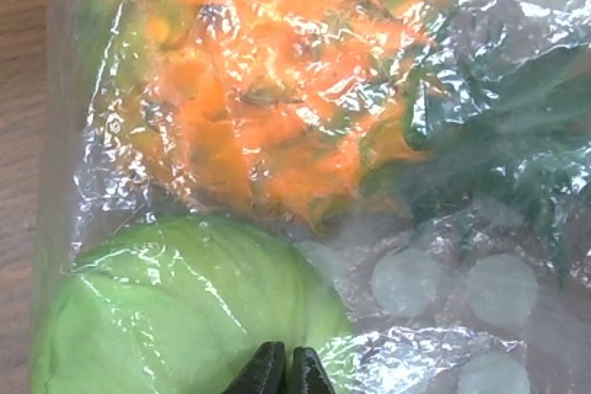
How far apart sideways are the gripper tips and the pineapple located at (260, 37), and in what direction? Measure in cm. A rough figure will do. Answer in JSON. Positive means right.
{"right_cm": -1}

The pineapple located at (260, 37): how far in front of the fingers, along the direction the hand points? Measure in cm. A rough figure will do. Answer in JSON.
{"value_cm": 10}

